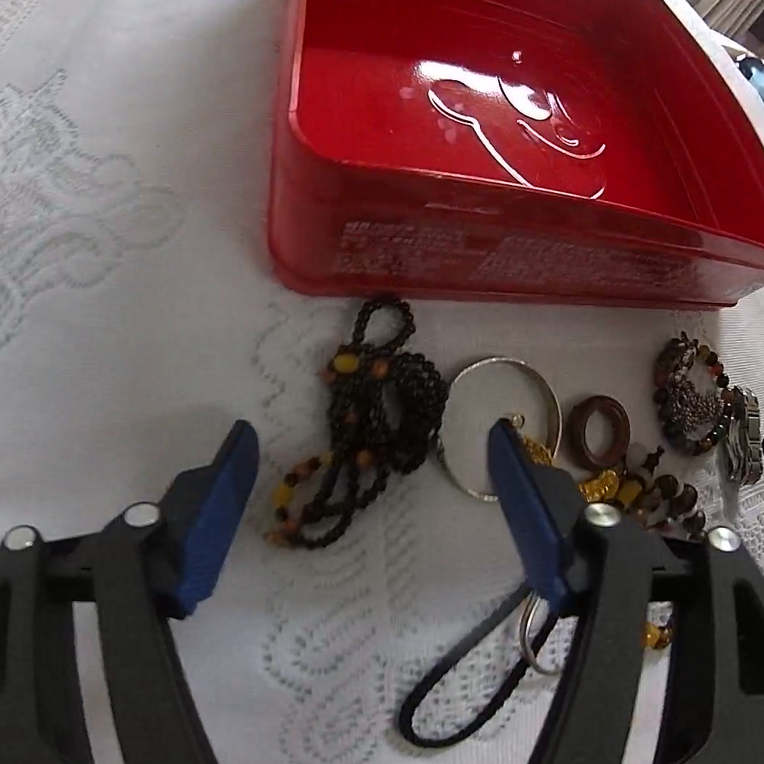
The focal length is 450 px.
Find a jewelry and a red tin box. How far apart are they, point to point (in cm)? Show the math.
Jewelry: pixel (365, 447), depth ~ 13.0 cm
Red tin box: pixel (499, 119), depth ~ 20.3 cm
Offset in the image plane ~ 15.4 cm
Depth offset = 20.3 - 13.0 = 7.3 cm
Straight-line distance = sqrt(offset in the image plane**2 + depth offset**2) = sqrt(15.4**2 + 7.3**2) = 17.0 cm
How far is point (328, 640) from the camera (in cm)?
11.3
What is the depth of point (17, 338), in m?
0.12
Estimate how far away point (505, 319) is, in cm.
16.4
